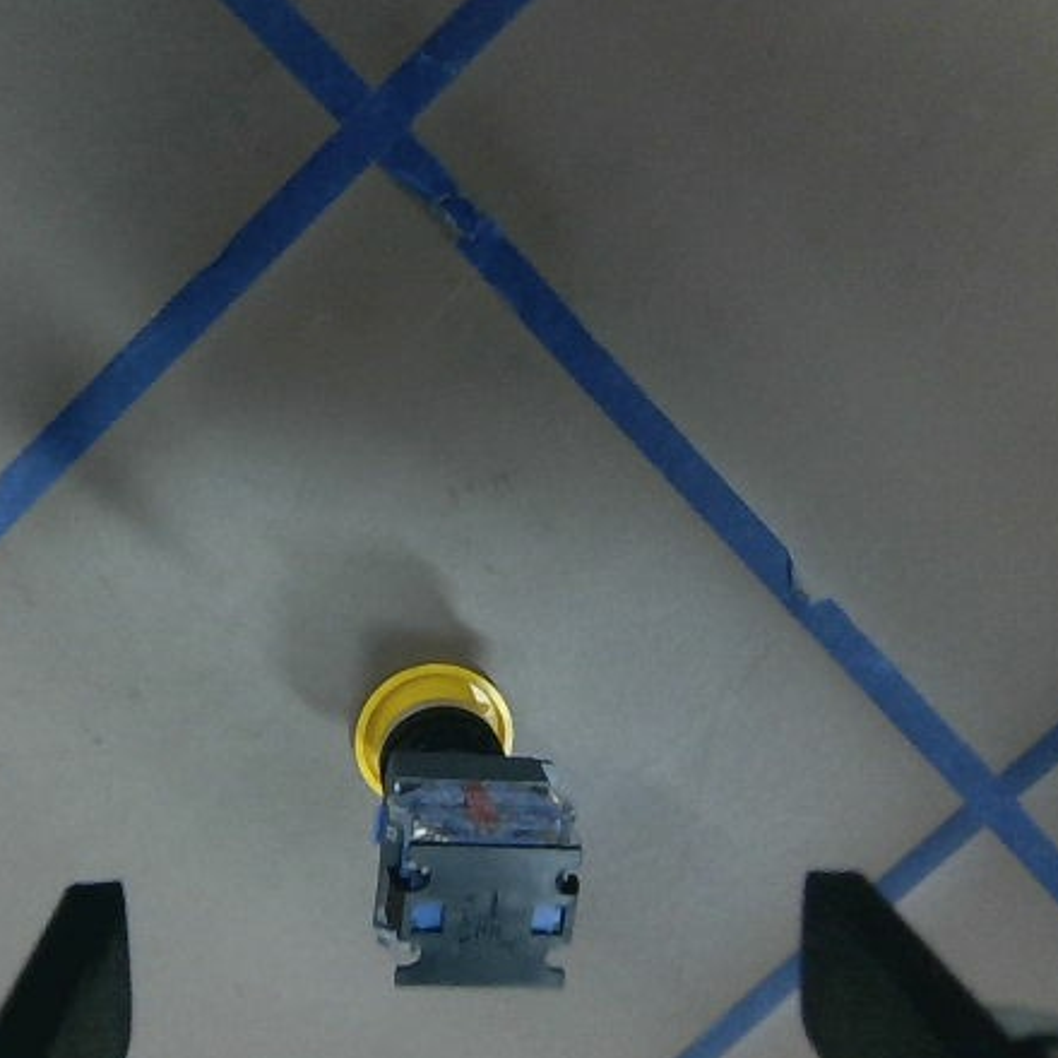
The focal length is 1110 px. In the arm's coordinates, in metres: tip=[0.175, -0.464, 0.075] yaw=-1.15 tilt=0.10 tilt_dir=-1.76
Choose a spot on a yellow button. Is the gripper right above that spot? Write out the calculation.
Yellow button: at (421, 684)
Where the gripper would land: (409, 738)
Offset right in the image ≈ 0.006 m
Offset up in the image ≈ 0.001 m
Image right, in the arm's axes = (cos(yaw), sin(yaw)) = (cos(-1.15), sin(-1.15)) = (0.408, -0.913)
Image up, in the arm's axes = (-sin(yaw), cos(yaw)) = (0.913, 0.408)
Move = offset right × image right + offset up × image up = 0.006 × (0.408, -0.913) + 0.001 × (0.913, 0.408) = (0.003, -0.005) m
Target = tip + move = (0.175, -0.464) + (0.003, -0.005) = (0.178, -0.469) m
Length of the move = √(0.003² + (-0.005)²) = 0.006 m
Lined up (within 0.02 m)? 0.006 < 0.02, so yes
